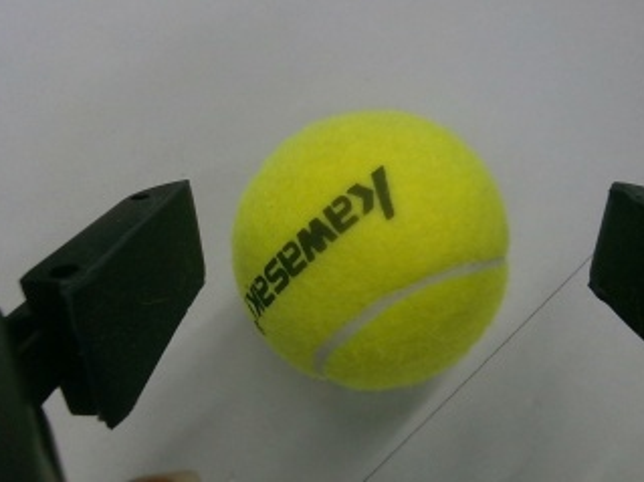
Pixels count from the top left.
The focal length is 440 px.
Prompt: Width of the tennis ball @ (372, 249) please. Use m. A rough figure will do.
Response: 0.06 metres

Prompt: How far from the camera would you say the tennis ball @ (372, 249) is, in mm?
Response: 76 millimetres

